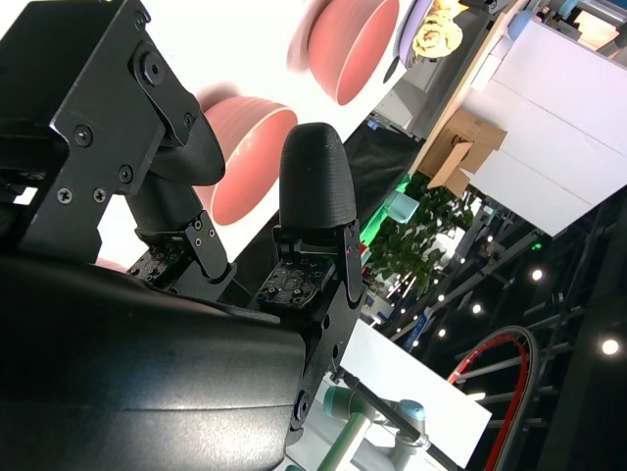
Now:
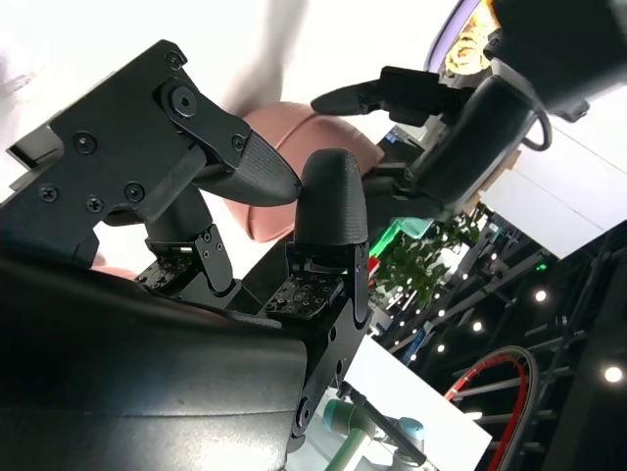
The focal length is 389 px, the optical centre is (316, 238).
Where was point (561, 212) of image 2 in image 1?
[550, 190]
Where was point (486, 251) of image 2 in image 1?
[482, 234]
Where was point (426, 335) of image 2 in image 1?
[427, 320]
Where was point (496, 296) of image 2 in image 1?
[493, 278]
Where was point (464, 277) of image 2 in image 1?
[462, 261]
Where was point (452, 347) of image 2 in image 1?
[453, 331]
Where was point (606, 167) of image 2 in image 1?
[591, 142]
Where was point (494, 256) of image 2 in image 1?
[490, 238]
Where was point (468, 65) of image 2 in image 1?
[435, 48]
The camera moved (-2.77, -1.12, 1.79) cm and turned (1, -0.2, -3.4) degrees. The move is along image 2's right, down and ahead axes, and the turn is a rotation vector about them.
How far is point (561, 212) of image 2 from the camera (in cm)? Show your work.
Match in image 1: (550, 190)
Lens distortion: small
Corrected for the turn = (550, 190) rotated by (-1, 0.2, 3.4) degrees = (554, 211)
Parallax in x = 554 - 561 = -7 px, too small to triangulate
Depth ≈ 210.2 cm
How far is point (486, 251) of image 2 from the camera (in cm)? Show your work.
Match in image 1: (482, 234)
Lens distortion: small
Corrected for the turn = (482, 234) rotated by (-1, 0.2, 3.4) degrees = (483, 251)
Parallax in x = 483 - 486 = -3 px, too small to triangulate
Depth ≈ 464.6 cm
